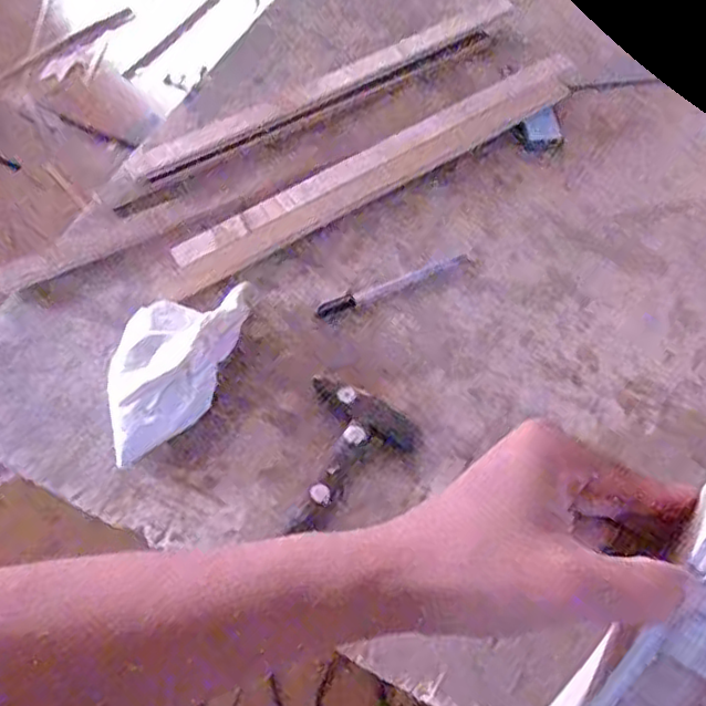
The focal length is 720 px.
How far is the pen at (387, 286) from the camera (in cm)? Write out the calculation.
Opposite edges: (315, 314), (471, 258)
True size parallel to the image plane ≈ 15.6 cm
Size in the image = √((471 − 315)² + (314 − 258)²) = 166 px
Distance = focal length × true size ÷ size in the image = 720 × 15.6 ÷ 166 = 67.7 cm
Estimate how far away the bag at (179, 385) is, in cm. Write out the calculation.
Opposite edges: (247, 282), (119, 467)
True size parallel to the image plane ≈ 19.3 cm
Size in the image = √((247 − 119)² + (467 − 282)²) = 225 px
Distance = focal length × true size ÷ size in the image = 720 × 19.3 ÷ 225 = 61.8 cm
